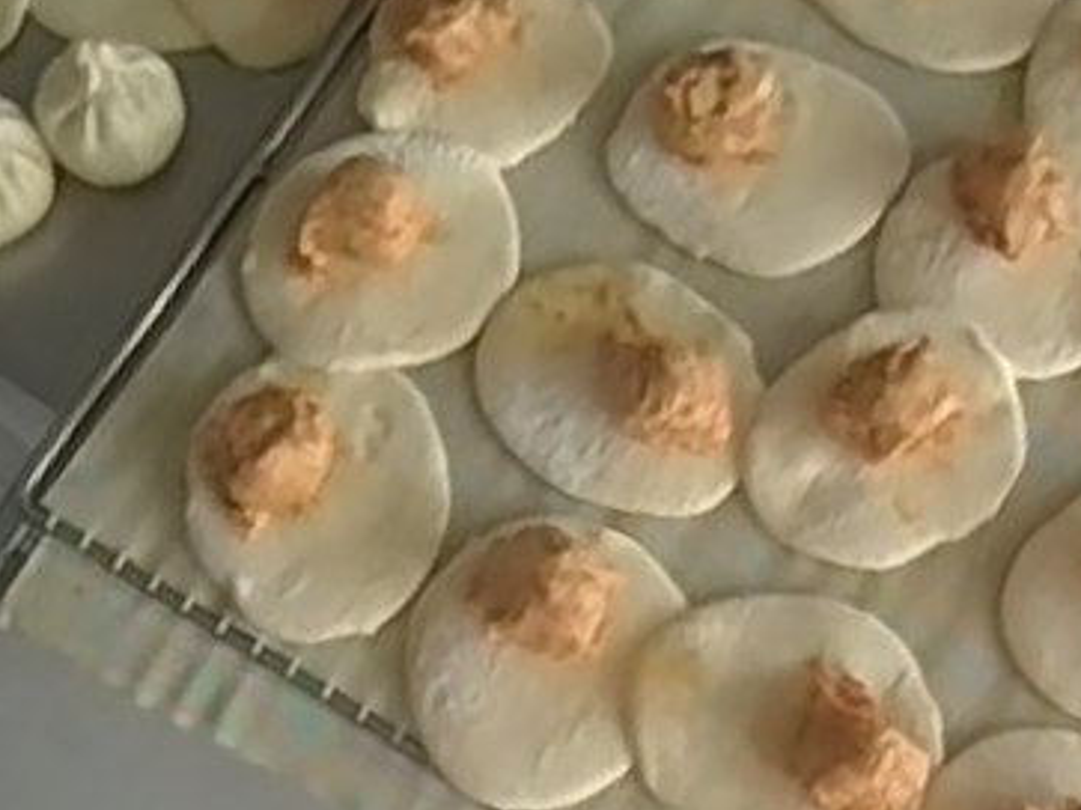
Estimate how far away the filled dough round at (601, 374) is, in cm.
62.2
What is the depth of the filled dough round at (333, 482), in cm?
61.1
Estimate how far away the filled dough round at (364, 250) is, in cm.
63.3
